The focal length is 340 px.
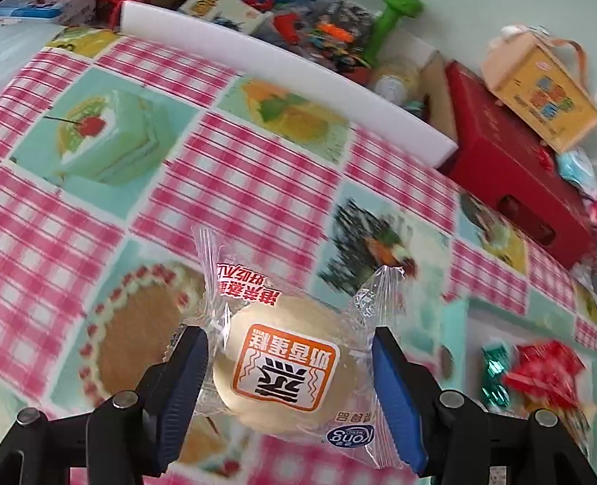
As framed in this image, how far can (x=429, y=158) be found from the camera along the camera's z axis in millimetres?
356

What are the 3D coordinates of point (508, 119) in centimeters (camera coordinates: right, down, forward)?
(35.6, -20.8, 47.1)

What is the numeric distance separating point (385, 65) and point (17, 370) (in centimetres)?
51.3

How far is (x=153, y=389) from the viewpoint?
2.87 inches

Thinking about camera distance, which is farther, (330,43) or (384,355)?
(330,43)

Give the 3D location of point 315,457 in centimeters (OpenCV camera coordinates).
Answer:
(1.2, 13.2, 18.1)

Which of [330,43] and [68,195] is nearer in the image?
[68,195]

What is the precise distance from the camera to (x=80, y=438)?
5.8cm

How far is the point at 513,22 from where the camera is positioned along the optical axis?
1.384 ft

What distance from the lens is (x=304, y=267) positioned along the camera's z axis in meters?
0.241

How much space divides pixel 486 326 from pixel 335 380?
0.799ft

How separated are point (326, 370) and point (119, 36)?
0.355 meters

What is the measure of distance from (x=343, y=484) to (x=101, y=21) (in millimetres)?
642

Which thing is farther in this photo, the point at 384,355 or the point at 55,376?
the point at 55,376

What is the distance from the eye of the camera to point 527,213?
0.431m

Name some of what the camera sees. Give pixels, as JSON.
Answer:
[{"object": "clear-wrapped round bun", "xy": [284, 379]}]

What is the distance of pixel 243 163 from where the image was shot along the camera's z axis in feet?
0.845

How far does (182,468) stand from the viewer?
151mm
